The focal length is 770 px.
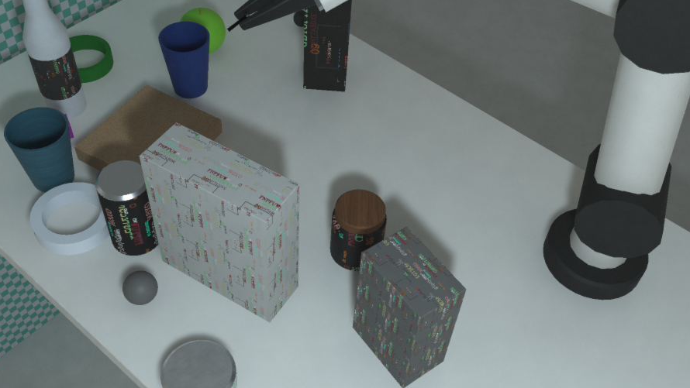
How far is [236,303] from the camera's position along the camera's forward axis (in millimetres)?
974

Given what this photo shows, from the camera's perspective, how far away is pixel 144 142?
110.8 cm

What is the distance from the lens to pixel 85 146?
1.097 m

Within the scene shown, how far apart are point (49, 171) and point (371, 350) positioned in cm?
49.3

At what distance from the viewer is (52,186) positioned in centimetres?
106.3

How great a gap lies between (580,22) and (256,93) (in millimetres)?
1836

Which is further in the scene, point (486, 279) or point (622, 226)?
point (486, 279)

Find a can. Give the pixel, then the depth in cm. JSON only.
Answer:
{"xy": [126, 207], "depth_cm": 93.3}

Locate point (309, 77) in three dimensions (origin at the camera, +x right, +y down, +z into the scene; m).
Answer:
(-0.056, -0.186, 1.221)

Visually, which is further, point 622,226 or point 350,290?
point 350,290

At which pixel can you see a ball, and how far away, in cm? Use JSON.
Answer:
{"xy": [139, 287], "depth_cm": 93.7}

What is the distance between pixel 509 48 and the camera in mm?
2603

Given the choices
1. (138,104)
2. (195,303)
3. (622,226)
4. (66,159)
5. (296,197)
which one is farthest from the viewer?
(138,104)

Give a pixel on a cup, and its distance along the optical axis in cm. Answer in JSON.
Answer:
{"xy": [39, 134], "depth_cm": 106.9}

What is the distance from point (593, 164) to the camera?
37.53 inches

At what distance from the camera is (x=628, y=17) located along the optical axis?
0.714 meters

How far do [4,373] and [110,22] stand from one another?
2.957 ft

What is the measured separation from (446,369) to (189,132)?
0.415 m

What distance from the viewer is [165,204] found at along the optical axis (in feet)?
2.947

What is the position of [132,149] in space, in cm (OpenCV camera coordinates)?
(-30.4, -6.3, 109.8)

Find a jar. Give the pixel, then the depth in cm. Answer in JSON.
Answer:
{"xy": [356, 226], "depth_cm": 94.5}
